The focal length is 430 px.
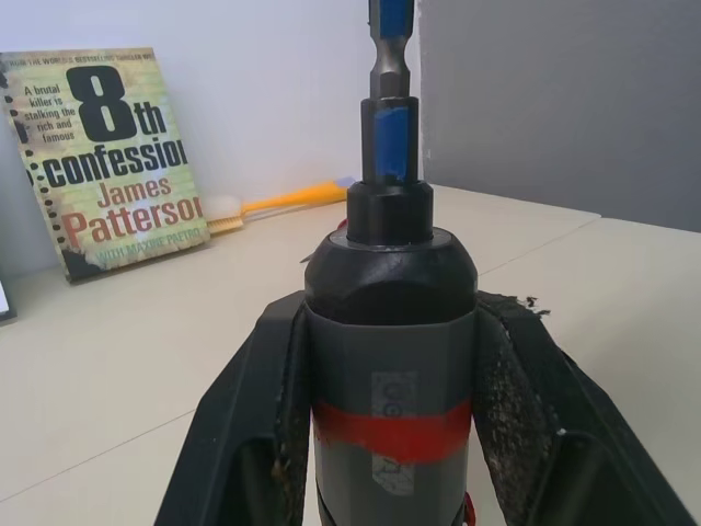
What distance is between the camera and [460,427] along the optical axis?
0.084m

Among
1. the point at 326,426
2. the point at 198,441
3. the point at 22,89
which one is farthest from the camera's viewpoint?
the point at 22,89

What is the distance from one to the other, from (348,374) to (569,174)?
68.4 centimetres

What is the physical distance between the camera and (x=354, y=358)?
3.01 inches

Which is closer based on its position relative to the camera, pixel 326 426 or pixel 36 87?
pixel 326 426

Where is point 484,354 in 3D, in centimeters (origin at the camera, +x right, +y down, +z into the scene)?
(2.5, 1.6, 7.9)

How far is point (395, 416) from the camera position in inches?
3.05

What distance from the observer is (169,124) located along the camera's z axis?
0.564 meters

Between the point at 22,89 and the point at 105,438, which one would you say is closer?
the point at 105,438

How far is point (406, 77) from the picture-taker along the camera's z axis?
2.96 inches

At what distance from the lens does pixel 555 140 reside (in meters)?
0.652

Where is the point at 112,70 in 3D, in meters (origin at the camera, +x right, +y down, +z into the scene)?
(-0.297, -0.245, 0.534)

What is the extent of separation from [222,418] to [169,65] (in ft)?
2.124

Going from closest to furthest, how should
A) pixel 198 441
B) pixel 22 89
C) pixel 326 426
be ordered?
pixel 198 441, pixel 326 426, pixel 22 89

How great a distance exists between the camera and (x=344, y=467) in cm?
8.4

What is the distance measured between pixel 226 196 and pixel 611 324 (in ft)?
1.691

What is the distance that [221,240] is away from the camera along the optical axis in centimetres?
59.8

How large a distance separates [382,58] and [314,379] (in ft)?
0.197

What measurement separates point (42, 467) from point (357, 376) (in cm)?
23.7

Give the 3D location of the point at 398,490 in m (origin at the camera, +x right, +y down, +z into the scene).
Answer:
(0.009, 0.043, 0.081)

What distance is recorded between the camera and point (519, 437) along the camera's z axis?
0.066 metres

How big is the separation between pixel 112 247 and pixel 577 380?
1.864ft

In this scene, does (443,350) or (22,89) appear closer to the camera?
(443,350)
